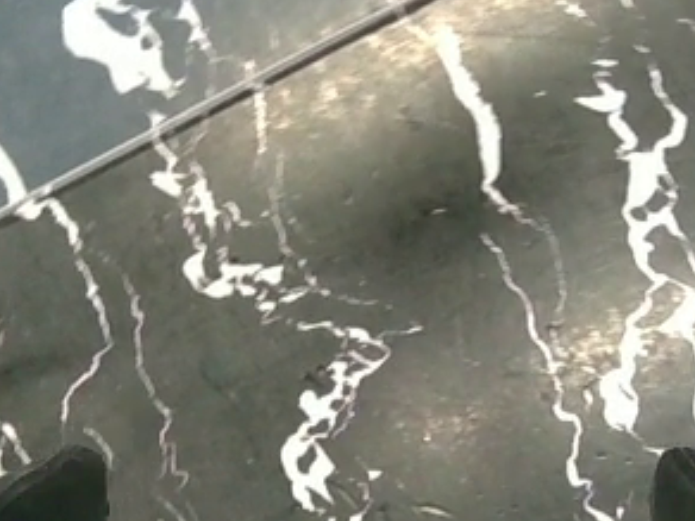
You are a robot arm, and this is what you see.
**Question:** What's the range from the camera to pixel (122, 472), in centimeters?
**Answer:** Around 32.3 cm.

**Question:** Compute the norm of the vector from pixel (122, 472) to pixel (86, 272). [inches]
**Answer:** approx 2.7 in

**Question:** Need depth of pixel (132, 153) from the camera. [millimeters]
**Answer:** Approximately 302 mm.

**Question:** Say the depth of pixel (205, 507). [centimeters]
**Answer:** Approximately 32.2 cm.

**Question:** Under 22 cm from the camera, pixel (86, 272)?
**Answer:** No.

